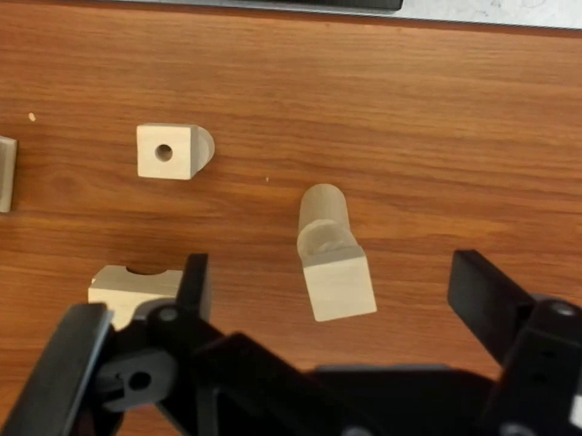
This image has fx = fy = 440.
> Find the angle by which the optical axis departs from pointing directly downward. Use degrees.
14
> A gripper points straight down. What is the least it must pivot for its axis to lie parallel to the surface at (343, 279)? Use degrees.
82
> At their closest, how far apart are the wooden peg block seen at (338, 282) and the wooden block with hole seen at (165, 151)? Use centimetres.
6
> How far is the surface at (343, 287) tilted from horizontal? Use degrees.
7
